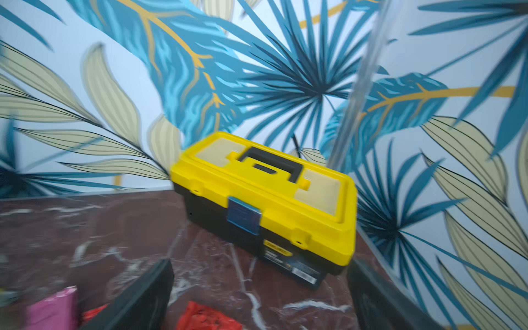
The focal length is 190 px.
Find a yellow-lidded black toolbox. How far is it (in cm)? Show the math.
Position in the image: (265, 200)
Endpoints: (184, 151), (355, 245)
Apparent span = sqrt((355 - 184)**2 + (245 - 151)**2) = 195 px
Actual span ~ 34.4 cm
Depth = focal length * actual span / apparent span = 190 * 34.4 / 195 = 33.5 cm
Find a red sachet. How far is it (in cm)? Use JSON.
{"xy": [205, 317], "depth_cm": 30.0}
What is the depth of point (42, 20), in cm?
33.8
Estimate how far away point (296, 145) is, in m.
0.614
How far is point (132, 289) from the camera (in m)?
0.072
